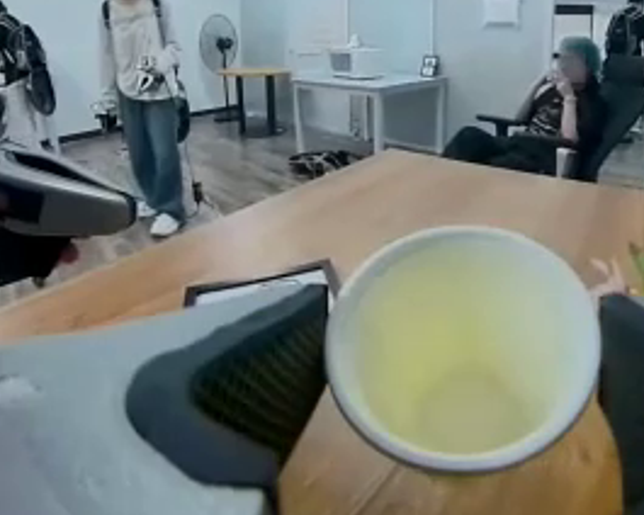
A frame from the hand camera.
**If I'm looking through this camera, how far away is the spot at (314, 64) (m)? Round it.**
3.1

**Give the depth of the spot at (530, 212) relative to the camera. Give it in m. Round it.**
0.6

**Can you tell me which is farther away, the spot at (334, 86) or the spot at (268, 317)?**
spot at (334, 86)

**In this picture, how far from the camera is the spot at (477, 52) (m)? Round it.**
2.6

